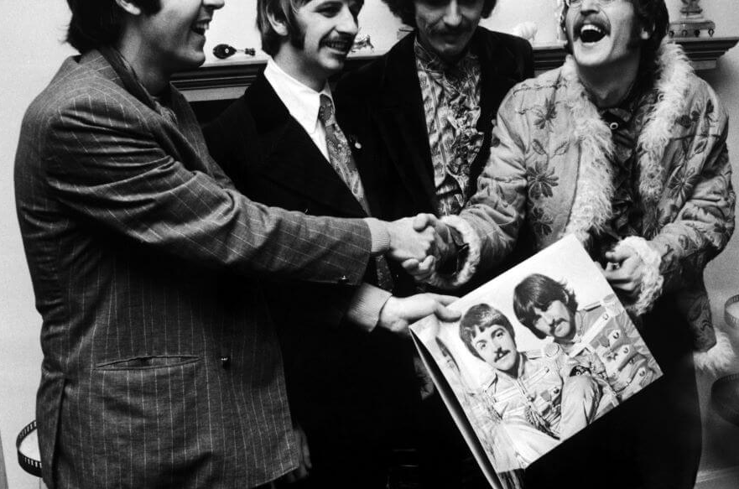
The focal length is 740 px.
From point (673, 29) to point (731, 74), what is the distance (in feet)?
0.88

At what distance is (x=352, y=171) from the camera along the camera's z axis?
1440mm

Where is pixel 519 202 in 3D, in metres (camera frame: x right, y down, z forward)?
(0.29, -0.08, 1.41)

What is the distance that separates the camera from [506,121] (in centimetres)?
141

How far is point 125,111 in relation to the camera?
3.24 feet

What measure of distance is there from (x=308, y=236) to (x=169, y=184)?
224mm

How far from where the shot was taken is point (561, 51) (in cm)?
176

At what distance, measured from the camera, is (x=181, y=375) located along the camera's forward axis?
3.60 ft

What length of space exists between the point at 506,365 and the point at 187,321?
48cm

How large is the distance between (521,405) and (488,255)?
334 mm

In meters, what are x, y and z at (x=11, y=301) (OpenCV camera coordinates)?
(-0.80, 0.13, 1.72)

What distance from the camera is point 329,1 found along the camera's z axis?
1.33 metres

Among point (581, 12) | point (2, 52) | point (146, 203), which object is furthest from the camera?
point (2, 52)

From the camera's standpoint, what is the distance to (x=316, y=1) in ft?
4.37

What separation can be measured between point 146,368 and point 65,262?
0.19 m

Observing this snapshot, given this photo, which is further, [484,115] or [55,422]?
[484,115]

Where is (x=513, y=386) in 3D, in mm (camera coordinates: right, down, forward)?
(222, 216, 1139)

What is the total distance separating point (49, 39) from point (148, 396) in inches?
35.2

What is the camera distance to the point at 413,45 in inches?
60.2

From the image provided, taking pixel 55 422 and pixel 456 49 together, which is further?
pixel 456 49

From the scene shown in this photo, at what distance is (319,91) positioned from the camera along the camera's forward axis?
1.39 meters

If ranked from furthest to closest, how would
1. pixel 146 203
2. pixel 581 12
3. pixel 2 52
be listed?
pixel 2 52 → pixel 581 12 → pixel 146 203

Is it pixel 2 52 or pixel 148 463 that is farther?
pixel 2 52
